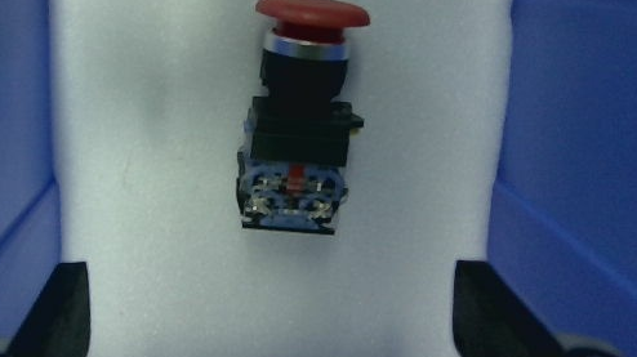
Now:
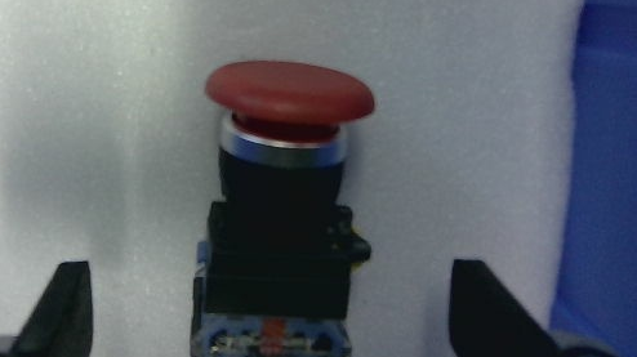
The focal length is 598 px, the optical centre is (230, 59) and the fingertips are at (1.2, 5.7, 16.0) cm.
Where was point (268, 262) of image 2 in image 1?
[294, 125]
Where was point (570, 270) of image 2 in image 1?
[506, 157]
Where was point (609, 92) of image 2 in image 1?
[534, 24]
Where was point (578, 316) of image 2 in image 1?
[511, 190]
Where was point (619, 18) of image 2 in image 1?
out of view
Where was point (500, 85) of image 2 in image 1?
[460, 19]
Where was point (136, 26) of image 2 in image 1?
out of view
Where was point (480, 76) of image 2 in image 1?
[445, 12]
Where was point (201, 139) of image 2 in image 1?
[247, 52]
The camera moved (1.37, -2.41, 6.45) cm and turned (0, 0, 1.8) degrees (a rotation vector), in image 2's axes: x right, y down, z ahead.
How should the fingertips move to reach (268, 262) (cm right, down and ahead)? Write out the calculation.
Match in image 1: (294, 125)
Lens distortion: small
Without the rotation = (294, 125) rotated by (0, 0, -1.8) degrees = (296, 123)
Parallax in y = 123 − 262 = -139 px
Pixels from centre = 123 − 59 = 64 px
Depth = (focal length × move down − pixels from centre × move ahead) / parallax = (598 × (-2.41) − 64 × 6.45) / (-139) = (-1441.18 − 412.8) / (-139) = -1853.98 / (-139) = 13.3 cm
Right of the camera = (x − centre x) × depth / focal length = (268 − 230) × 13.3 / 598 = 0.8 cm
Down from the camera = (y − centre y) × depth / focal length = (262 − 59) × 13.3 / 598 = 4.5 cm
From the fingertips = (right, down, depth) − fingertips = (0.8, 4.5, 13.3) − (1.2, 5.7, 16.0) = (-0.4, -1.2, -2.7) cm
Between the fingers? maybe
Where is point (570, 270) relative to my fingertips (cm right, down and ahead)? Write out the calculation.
Match in image 1: (506, 157)
Lens distortion: small
Without the rotation = (506, 157) rotated by (0, 0, -1.8) degrees = (509, 148)
Parallax in y = 148 − 270 = -122 px
Pixels from centre = 148 − 59 = 89 px
Depth = (focal length × move down − pixels from centre × move ahead) / parallax = (598 × (-2.41) − 89 × 6.45) / (-122) = (-1441.18 − 574.05) / (-122) = -2015.23 / (-122) = 16.5 cm
Right of the camera = (x − centre x) × depth / focal length = (570 − 230) × 16.5 / 598 = 9.4 cm
Down from the camera = (y − centre y) × depth / focal length = (270 − 59) × 16.5 / 598 = 5.8 cm
From the fingertips = (right, down, depth) − fingertips = (9.4, 5.8, 16.5) − (1.2, 5.7, 16.0) = (8.2, 0.1, 0.5) cm
Between the fingers? no
